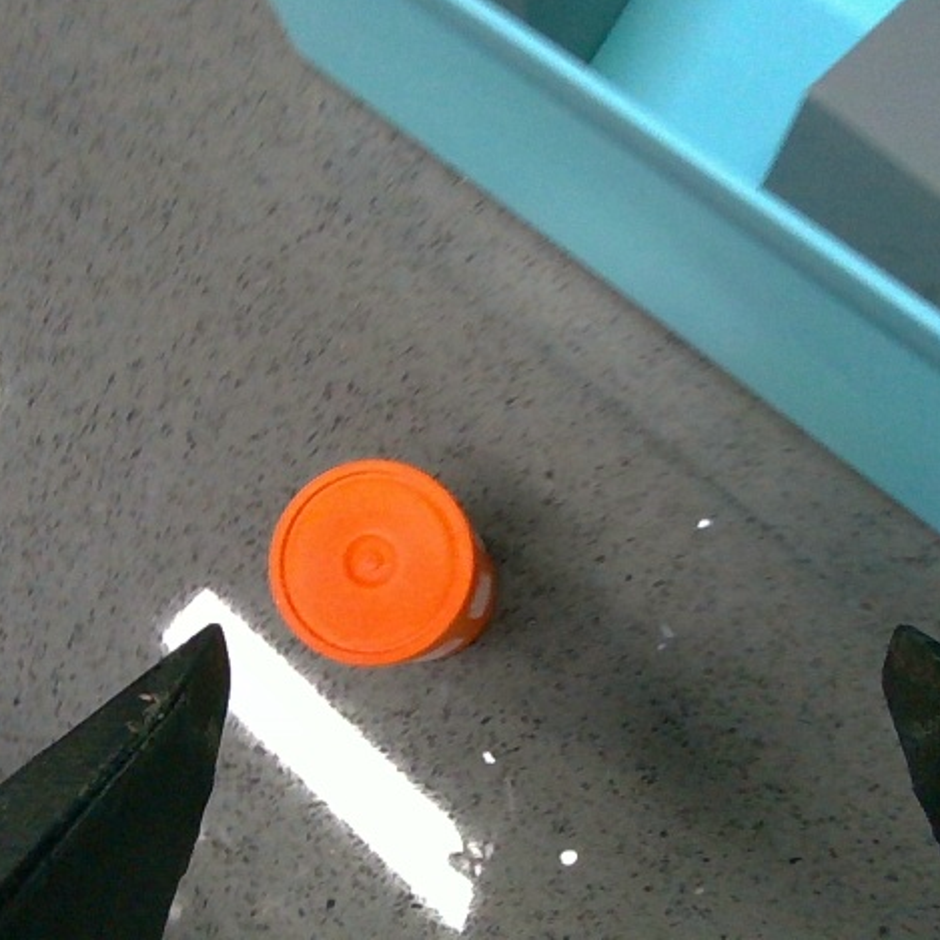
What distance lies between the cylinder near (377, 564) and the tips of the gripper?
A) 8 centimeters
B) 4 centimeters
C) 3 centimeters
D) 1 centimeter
A

